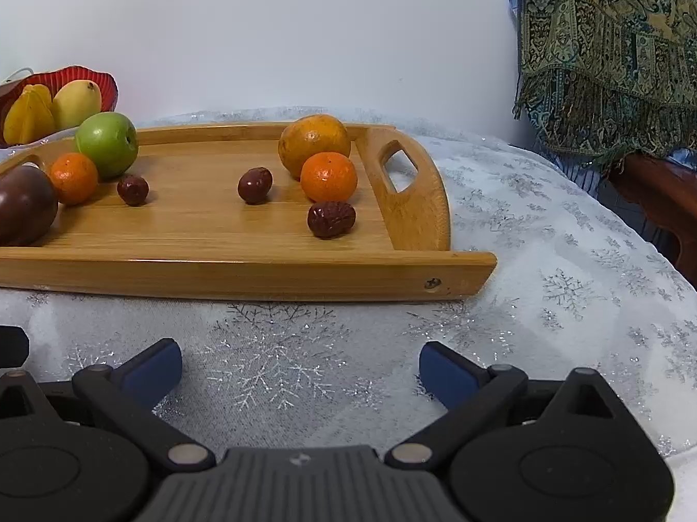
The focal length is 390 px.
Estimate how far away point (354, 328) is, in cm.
17.1
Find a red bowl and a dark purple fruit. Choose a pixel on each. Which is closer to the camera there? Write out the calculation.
Red bowl: at (55, 80), depth ≈ 51.0 cm
Dark purple fruit: at (255, 184), depth ≈ 24.5 cm
Compare the depths: 24.5 < 51.0
Closer to the camera: dark purple fruit
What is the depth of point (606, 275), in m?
0.207
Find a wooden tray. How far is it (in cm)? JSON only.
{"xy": [190, 261], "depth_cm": 16.7}
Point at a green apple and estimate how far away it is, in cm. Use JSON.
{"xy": [106, 136], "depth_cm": 27.0}
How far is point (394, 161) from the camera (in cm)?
33.7
